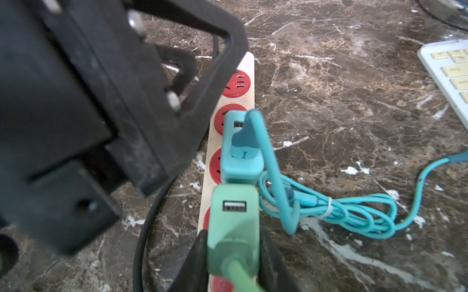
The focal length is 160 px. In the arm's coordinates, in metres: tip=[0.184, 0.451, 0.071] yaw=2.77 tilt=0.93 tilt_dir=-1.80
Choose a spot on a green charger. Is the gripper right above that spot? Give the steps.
Green charger: at (234, 217)
Where the gripper would land: (234, 238)
Gap right in the image ~ 0.004 m
Gap up in the image ~ 0.009 m
Image right, in the arm's axes = (cos(yaw), sin(yaw)) = (cos(2.77), sin(2.77)) = (-0.932, 0.363)
Image up, in the arm's axes = (-sin(yaw), cos(yaw)) = (-0.363, -0.932)
Move = gap right * image right + gap up * image up = 0.004 * (-0.932, 0.363) + 0.009 * (-0.363, -0.932) = (-0.007, -0.007) m
Target = tip + move = (0.184, 0.451) + (-0.007, -0.007) = (0.177, 0.444) m
Length of the move = sqrt((-0.007)**2 + (-0.007)**2) = 0.010 m
Lined up (within 0.02 m)? 0.010 < 0.02, so yes
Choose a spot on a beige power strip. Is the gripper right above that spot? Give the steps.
Beige power strip: at (246, 73)
Where the gripper would land: (234, 238)
Gap right in the image ~ 0.007 m
Gap up in the image ~ 0.155 m
Image right, in the arm's axes = (cos(yaw), sin(yaw)) = (cos(2.77), sin(2.77)) = (-0.932, 0.363)
Image up, in the arm's axes = (-sin(yaw), cos(yaw)) = (-0.363, -0.932)
Move = gap right * image right + gap up * image up = 0.007 * (-0.932, 0.363) + 0.155 * (-0.363, -0.932) = (-0.063, -0.142) m
Target = tip + move = (0.184, 0.451) + (-0.063, -0.142) = (0.121, 0.309) m
Length of the move = sqrt((-0.063)**2 + (-0.142)**2) = 0.155 m
Lined up (within 0.02 m)? 0.155 >= 0.02, so no
